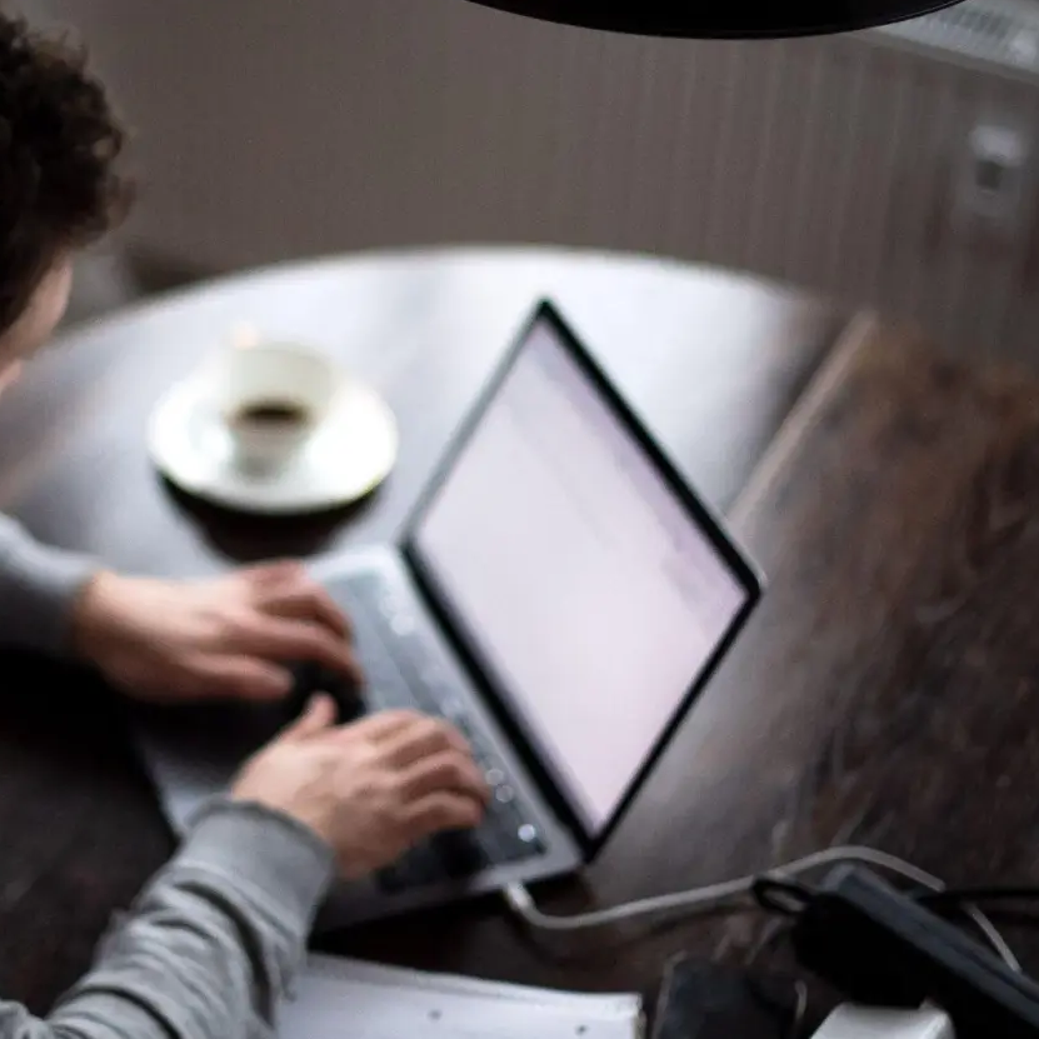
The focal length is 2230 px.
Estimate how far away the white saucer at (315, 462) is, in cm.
151.8
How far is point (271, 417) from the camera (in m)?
1.526
